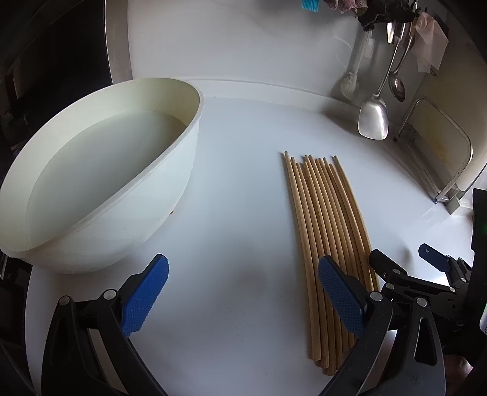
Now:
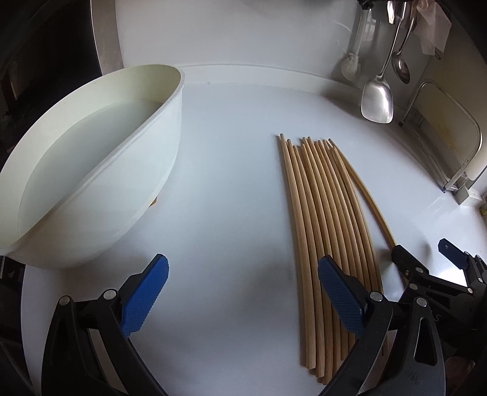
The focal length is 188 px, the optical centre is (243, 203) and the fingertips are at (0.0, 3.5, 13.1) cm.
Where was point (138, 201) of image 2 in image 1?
[161, 210]
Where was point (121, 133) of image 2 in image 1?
[135, 144]
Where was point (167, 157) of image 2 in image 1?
[187, 171]
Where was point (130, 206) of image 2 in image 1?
[154, 214]
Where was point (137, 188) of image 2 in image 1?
[163, 199]
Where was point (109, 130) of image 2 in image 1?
[122, 139]
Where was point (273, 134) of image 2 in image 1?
[278, 151]
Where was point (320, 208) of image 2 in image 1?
[321, 220]
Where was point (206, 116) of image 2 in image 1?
[215, 131]
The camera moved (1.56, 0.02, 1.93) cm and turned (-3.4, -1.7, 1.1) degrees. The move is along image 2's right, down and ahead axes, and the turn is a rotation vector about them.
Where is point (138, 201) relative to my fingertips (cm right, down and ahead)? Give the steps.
Same point in image 1: (161, 210)
Lens distortion: too large to triangulate
Depth ≈ 12.2 cm
Right of the camera ≈ -7.7 cm
Down from the camera ≈ -0.1 cm
From the fingertips = (right, down, depth) − fingertips = (-7.7, -0.1, 12.2) − (0.0, 3.5, 13.1) = (-7.7, -3.6, -0.9) cm
Would the fingertips close on that exact spot? no
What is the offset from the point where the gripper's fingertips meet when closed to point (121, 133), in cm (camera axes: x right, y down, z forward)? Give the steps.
Same point in image 1: (135, 144)
Lens distortion: too large to triangulate
Depth ≈ 17.7 cm
Right of the camera ≈ -14.6 cm
Down from the camera ≈ -8.3 cm
From the fingertips = (right, down, depth) − fingertips = (-14.6, -8.3, 17.7) − (0.0, 3.5, 13.1) = (-14.6, -11.8, 4.6) cm
Would the fingertips close on that exact spot? no
